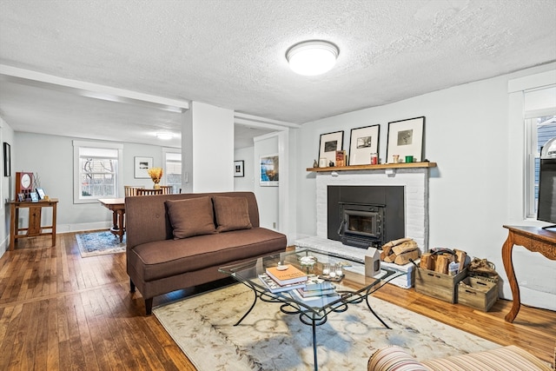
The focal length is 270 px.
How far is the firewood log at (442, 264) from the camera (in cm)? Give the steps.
Edge pixels: (441, 254), (441, 273)
Real span ≈ 18.8 cm
Span in pixels = 273 - 254 = 19 px
Depth = focal length · real span / span in pixels = 270 · 18.8 / 19 = 267.2 cm
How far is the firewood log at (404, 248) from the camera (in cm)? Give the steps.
Edge pixels: (392, 251), (417, 243)
Real span ≈ 29.5 cm
Span in pixels = √((417 - 392)² + (251 - 243)²) = 26 px
Depth = focal length · real span / span in pixels = 270 · 29.5 / 26 = 306.3 cm
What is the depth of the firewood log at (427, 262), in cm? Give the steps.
Edge pixels: (427, 252), (427, 269)
Real span ≈ 18.1 cm
Span in pixels = 269 - 252 = 17 px
Depth = focal length · real span / span in pixels = 270 · 18.1 / 17 = 287.5 cm
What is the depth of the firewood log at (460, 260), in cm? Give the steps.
Edge pixels: (456, 249), (459, 272)
Real span ≈ 23.8 cm
Span in pixels = √((459 - 456)² + (272 - 249)²) = 23 px
Depth = focal length · real span / span in pixels = 270 · 23.8 / 23 = 279.4 cm
